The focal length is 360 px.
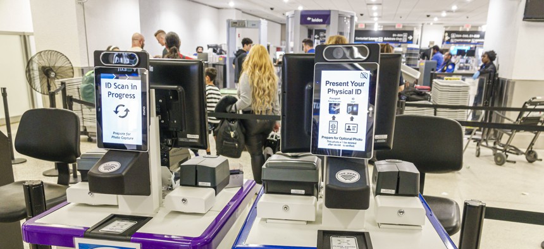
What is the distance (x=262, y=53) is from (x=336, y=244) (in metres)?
2.42

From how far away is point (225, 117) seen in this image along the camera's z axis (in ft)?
10.1

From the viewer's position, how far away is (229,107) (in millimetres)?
3420

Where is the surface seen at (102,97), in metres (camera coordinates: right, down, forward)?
(-0.61, -0.10, 1.29)

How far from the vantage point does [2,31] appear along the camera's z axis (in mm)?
6746

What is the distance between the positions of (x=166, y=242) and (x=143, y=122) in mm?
420

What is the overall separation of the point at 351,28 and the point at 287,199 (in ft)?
29.5

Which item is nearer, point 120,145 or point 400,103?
point 120,145

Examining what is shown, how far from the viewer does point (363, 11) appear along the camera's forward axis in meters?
15.0

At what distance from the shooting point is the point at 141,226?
131cm

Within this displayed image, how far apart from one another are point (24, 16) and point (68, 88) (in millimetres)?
3537

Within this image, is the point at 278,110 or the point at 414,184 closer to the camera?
the point at 414,184

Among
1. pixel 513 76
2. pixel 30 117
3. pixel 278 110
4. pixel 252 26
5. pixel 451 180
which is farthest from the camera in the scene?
pixel 252 26

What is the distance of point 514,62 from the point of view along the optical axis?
5.73m

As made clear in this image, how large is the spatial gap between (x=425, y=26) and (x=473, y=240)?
20.5 meters

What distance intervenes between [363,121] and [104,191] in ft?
3.04

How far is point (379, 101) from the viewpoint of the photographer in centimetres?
131

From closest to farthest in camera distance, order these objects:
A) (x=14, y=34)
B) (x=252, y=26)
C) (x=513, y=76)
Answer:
(x=513, y=76) → (x=14, y=34) → (x=252, y=26)

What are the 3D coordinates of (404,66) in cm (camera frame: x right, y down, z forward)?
(177, -78, 481)

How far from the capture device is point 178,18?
1230 cm

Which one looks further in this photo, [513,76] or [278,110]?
[513,76]

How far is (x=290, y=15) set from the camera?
30.6ft

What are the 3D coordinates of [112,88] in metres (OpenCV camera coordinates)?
(-0.57, -0.13, 1.28)
